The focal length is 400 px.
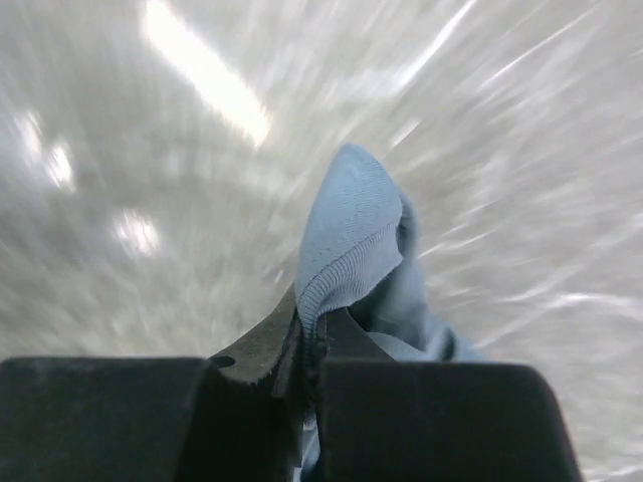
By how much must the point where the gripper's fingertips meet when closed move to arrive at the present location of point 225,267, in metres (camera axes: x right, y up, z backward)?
(-0.081, -0.005, -0.180)

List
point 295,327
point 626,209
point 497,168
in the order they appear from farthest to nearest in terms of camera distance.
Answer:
1. point 626,209
2. point 497,168
3. point 295,327

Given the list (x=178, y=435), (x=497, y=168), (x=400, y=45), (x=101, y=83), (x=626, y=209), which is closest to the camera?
(x=178, y=435)

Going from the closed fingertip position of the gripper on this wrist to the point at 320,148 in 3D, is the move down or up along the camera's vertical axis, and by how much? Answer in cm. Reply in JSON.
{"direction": "up", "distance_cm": 9.5}

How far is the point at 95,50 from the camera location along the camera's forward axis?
0.954 feet

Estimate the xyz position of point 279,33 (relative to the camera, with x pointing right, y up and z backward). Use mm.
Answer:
(-39, 164, -312)

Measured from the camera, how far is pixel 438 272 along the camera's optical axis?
14.33 inches

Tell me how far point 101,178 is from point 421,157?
0.858 ft

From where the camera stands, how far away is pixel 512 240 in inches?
14.68

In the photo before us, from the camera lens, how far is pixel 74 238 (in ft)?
1.004

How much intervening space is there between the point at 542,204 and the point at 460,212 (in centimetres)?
8.4

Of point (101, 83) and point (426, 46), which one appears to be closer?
point (101, 83)

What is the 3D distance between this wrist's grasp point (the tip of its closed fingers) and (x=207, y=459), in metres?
0.113

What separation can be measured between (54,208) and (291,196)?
0.183m

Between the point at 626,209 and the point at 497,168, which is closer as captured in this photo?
the point at 497,168

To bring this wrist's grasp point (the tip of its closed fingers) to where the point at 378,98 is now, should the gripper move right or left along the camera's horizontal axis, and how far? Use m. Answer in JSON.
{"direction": "right", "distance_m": 0.047}

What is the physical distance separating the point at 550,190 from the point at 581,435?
26.9 centimetres

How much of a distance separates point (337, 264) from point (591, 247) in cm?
37.4

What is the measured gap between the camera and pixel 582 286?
394 millimetres

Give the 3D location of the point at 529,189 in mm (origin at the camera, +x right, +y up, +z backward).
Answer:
(188, 47, -369)

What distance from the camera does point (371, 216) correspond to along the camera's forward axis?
5.12 inches

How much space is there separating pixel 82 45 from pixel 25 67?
43 millimetres

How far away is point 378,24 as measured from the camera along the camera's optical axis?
12.76 inches

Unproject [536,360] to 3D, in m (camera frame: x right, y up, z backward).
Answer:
(0.209, -0.123, -0.397)

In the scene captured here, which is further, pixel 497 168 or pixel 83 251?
pixel 497 168

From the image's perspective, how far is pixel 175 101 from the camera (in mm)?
305

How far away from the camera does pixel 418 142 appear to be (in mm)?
344
